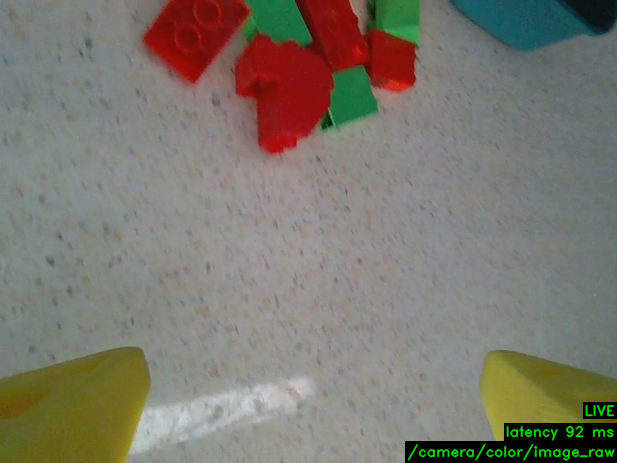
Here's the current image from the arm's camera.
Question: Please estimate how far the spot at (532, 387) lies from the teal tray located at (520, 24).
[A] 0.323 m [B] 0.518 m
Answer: [A] 0.323 m

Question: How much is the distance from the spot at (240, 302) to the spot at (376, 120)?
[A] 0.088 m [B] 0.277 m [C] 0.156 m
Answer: [C] 0.156 m

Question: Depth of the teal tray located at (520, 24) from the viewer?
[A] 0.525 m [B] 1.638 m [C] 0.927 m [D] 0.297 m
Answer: [D] 0.297 m

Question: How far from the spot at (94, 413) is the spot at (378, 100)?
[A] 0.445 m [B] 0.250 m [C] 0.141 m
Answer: [B] 0.250 m

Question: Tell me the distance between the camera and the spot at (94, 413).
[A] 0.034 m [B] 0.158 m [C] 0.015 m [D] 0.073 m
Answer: [D] 0.073 m

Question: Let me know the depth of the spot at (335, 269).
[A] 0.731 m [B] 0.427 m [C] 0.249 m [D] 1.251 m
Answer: [C] 0.249 m

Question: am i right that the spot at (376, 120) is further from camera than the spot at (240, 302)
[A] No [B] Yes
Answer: [B] Yes

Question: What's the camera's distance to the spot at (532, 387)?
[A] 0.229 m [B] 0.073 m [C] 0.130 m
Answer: [B] 0.073 m

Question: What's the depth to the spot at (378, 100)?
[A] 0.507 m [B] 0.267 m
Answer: [B] 0.267 m

